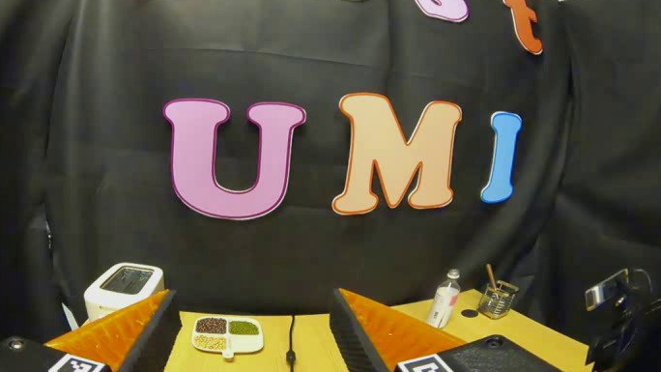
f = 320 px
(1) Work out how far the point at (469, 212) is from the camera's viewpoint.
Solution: Approximately 809 millimeters.
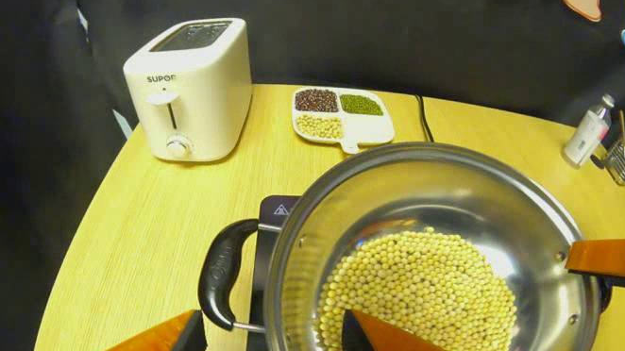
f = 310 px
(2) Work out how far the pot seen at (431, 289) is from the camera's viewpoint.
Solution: Approximately 216 millimeters.
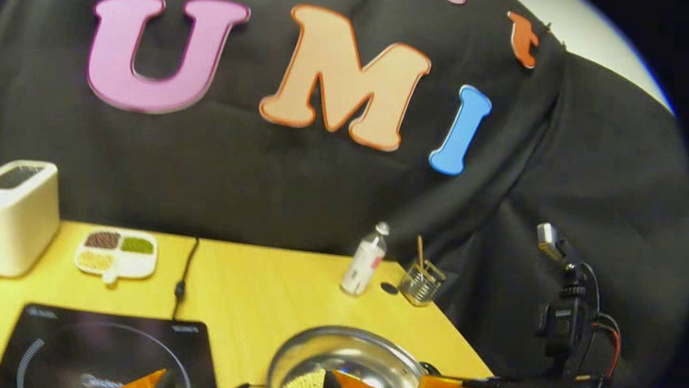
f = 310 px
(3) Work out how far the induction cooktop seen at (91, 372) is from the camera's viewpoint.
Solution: Approximately 174 millimeters.
